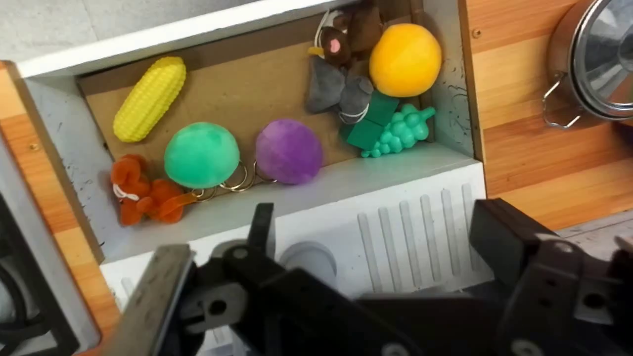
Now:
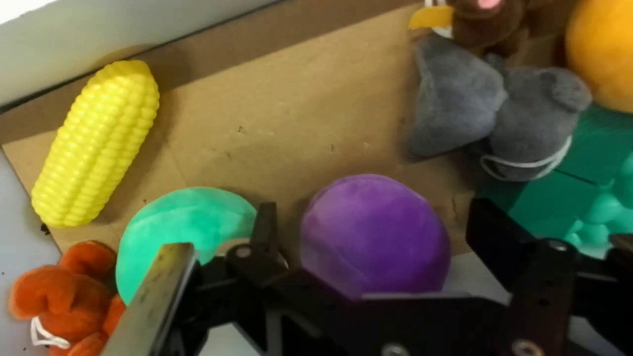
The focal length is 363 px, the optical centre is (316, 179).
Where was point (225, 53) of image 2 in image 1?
[219, 55]
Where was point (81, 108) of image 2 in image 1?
[149, 78]
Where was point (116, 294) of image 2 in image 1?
[157, 178]
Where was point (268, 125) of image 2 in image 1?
[239, 93]
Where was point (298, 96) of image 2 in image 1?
[255, 79]
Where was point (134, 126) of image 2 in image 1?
[175, 90]
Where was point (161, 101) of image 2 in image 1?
[183, 77]
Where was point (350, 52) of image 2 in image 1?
[281, 60]
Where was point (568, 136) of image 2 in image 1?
[367, 104]
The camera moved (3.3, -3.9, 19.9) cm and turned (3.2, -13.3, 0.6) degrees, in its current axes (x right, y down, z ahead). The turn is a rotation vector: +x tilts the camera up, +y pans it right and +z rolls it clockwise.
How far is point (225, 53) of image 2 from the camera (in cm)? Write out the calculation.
In image 1: (219, 55)
Lens distortion: small
With the camera's turn undone = (219, 55) rotated by (-3.2, 13.3, -0.6) degrees = (305, 82)
Disparity in x = 305 - 225 = 80 px
Pixels from centre = 305 - 316 = -11 px
Depth = (focal length * move right - pixels from centre * move ahead) / disparity = (363 * 3.3 - (-11) * 19.9) / 80 = (1197.9 - (-218.9)) / 80 = 1416.8 / 80 = 17.7 cm
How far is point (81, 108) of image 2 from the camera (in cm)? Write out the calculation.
In image 1: (149, 78)
Lens distortion: small
With the camera's turn undone = (149, 78) rotated by (-3.2, 13.3, -0.6) degrees = (243, 107)
Disparity in x = 243 - 81 = 162 px
Pixels from centre = 243 - 316 = -73 px
Depth = (focal length * move right - pixels from centre * move ahead) / disparity = (363 * 3.3 - (-73) * 19.9) / 162 = (1197.9 - (-1452.7)) / 162 = 2650.6 / 162 = 16.4 cm
